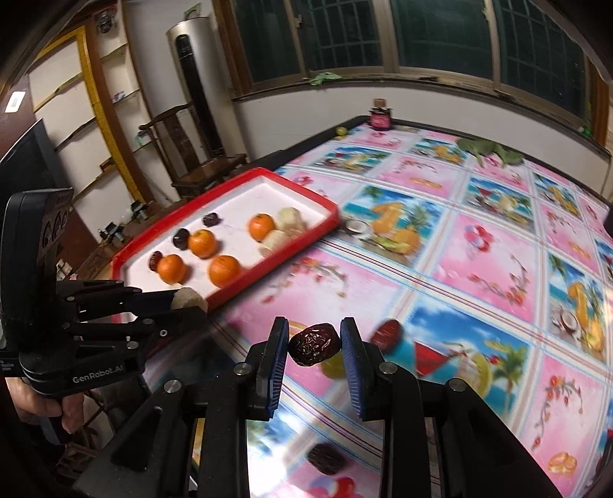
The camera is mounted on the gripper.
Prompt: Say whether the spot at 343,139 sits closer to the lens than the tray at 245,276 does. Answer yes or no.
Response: no

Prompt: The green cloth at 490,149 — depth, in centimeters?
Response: It's roughly 37.6 cm from the lens.

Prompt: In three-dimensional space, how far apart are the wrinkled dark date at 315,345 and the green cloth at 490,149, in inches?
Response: Roughly 22.4 in.

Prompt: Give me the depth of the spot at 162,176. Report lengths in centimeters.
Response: Roughly 162.1 cm from the viewpoint.

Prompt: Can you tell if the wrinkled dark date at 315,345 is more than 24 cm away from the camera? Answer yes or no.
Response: no

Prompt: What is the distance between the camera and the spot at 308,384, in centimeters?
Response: I'd estimate 16.5 cm.

